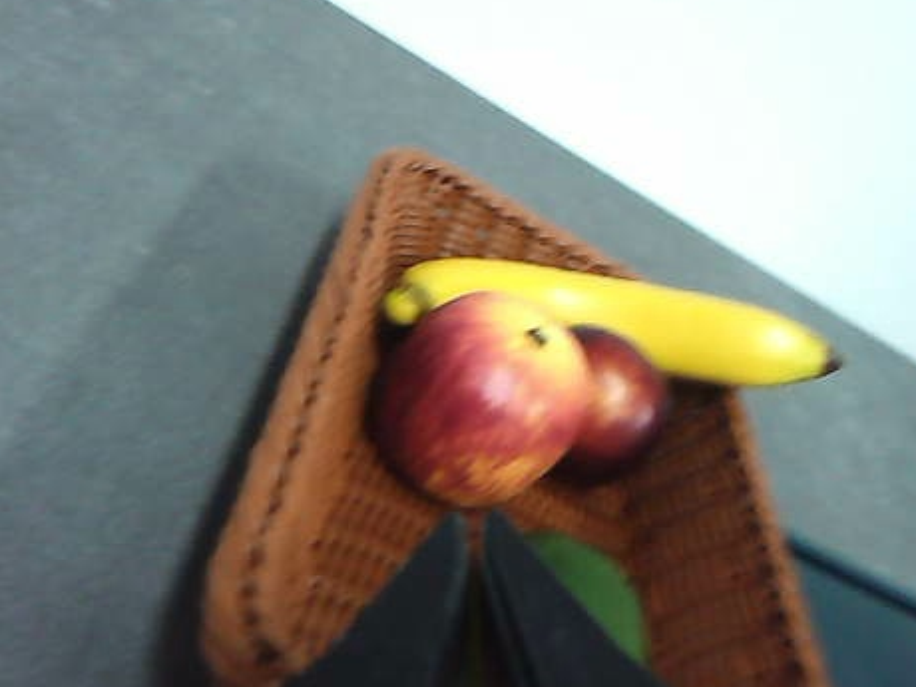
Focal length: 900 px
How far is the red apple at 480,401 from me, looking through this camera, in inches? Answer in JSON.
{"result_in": 11.6}

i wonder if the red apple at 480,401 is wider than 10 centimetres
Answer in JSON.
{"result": false}

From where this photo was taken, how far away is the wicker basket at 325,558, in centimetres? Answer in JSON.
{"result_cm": 28.2}

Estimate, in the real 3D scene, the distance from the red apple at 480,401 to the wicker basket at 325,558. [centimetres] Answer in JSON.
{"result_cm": 6.9}

